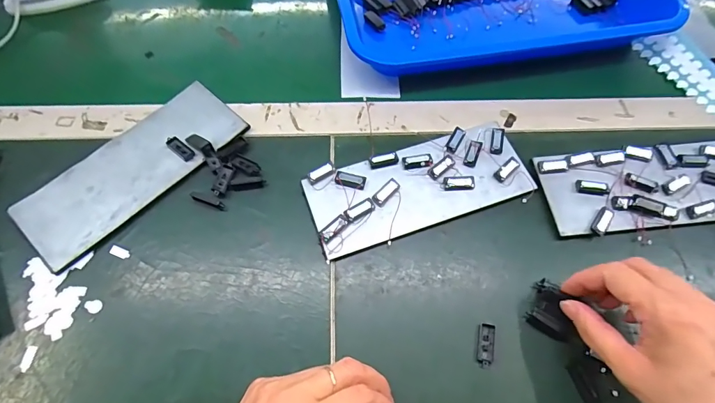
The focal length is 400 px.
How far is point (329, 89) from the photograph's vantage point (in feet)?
1.40

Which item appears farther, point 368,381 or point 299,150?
point 299,150

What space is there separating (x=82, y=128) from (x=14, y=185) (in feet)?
0.25

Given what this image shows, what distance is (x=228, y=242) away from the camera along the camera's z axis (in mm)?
341

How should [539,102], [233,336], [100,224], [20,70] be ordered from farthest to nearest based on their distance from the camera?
1. [20,70]
2. [539,102]
3. [100,224]
4. [233,336]

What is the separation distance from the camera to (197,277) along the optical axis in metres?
0.33

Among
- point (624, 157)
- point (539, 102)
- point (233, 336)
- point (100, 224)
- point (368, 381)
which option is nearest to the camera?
point (368, 381)

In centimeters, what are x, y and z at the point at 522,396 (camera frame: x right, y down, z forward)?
(12.1, 14.2, 29.1)

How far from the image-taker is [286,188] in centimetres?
36.6

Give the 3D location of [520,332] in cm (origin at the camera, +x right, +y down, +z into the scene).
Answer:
(12.7, 10.1, 30.9)

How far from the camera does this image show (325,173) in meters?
0.36

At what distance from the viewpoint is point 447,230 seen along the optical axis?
35.0 cm

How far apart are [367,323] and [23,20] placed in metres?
0.52

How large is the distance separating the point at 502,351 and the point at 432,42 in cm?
33.2

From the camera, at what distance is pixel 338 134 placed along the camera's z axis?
0.40 meters

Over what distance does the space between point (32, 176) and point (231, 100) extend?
19.1 cm

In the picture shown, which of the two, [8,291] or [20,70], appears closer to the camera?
[8,291]

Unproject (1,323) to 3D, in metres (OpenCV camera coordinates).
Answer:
(-0.271, 0.093, 0.303)

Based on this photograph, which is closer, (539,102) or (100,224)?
(100,224)

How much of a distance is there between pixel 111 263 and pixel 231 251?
0.320 ft

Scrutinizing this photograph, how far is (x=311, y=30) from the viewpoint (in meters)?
0.47

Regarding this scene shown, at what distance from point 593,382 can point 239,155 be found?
344 millimetres

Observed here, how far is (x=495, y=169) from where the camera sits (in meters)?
0.37
